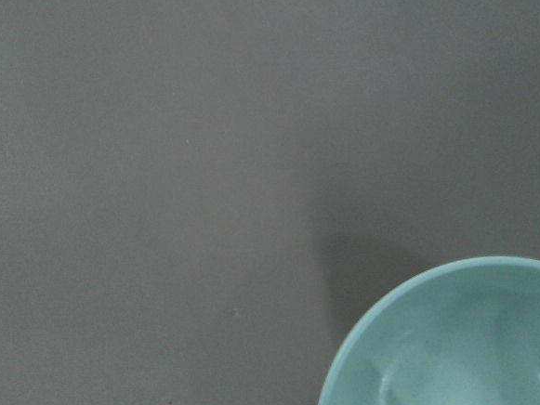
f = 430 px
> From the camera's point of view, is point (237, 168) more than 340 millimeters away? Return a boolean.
false
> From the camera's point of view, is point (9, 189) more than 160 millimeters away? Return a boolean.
true
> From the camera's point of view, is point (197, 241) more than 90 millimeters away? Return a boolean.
true
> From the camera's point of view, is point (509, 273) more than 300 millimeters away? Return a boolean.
false
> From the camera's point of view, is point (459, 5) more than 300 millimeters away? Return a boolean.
false
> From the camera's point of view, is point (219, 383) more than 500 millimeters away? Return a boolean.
false
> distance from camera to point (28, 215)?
208 millimeters
